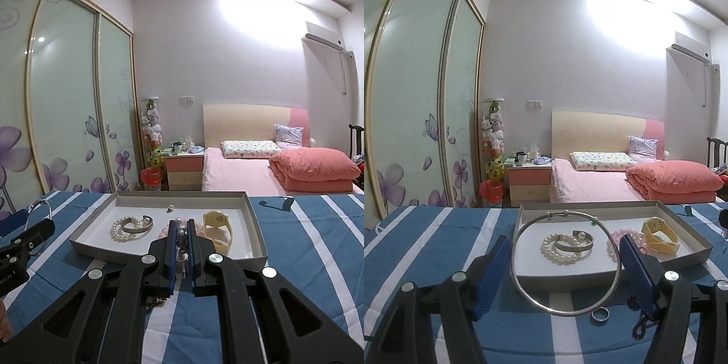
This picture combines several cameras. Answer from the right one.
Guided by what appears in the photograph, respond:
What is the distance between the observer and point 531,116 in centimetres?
217.2

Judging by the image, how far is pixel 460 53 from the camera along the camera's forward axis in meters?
1.394

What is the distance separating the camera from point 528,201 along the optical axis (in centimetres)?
209.8

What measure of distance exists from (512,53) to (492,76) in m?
0.360

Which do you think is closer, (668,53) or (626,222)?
(626,222)

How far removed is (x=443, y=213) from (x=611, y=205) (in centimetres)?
40.3

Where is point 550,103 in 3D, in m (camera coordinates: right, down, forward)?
(0.036, -0.922, 2.129)

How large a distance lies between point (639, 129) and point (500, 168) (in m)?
1.744

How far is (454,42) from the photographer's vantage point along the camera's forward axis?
3.982 ft

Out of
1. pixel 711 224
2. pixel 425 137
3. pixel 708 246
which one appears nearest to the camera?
pixel 708 246

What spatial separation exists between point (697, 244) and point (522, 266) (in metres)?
0.314

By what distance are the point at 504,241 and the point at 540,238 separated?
23.7cm

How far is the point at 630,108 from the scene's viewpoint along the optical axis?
84.58 inches

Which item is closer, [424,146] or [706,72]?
[424,146]

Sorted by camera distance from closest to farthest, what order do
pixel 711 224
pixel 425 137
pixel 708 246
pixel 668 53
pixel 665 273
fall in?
pixel 665 273, pixel 708 246, pixel 711 224, pixel 425 137, pixel 668 53

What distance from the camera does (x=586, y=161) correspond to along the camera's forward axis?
1.872 m

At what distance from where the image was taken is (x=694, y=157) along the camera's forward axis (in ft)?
7.682

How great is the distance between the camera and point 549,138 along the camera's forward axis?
2248 millimetres

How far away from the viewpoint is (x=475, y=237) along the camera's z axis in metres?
0.341

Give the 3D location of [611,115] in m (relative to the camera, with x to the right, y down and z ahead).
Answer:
(0.774, -0.809, 2.126)

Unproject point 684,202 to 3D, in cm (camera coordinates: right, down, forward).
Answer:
(99.2, 13.7, 112.1)

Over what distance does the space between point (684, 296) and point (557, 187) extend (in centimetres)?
151.7

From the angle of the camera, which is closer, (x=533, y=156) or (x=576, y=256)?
(x=576, y=256)
